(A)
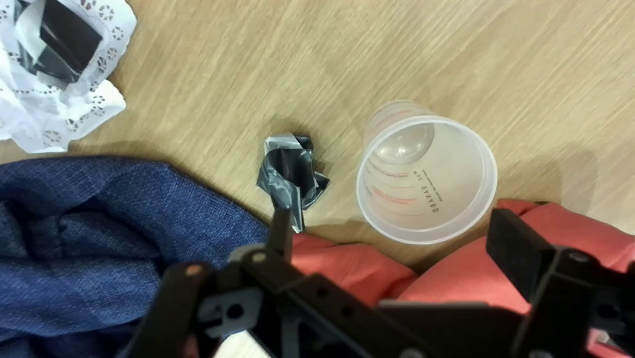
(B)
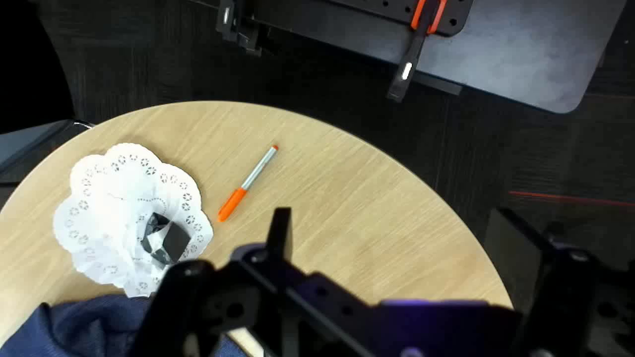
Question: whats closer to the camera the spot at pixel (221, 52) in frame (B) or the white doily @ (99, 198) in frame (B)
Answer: The white doily @ (99, 198) in frame (B).

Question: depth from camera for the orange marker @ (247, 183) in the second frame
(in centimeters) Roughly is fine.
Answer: 50cm.

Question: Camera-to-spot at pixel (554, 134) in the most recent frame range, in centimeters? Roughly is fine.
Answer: 122cm.

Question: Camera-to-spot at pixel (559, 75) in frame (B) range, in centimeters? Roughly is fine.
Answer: 48cm.

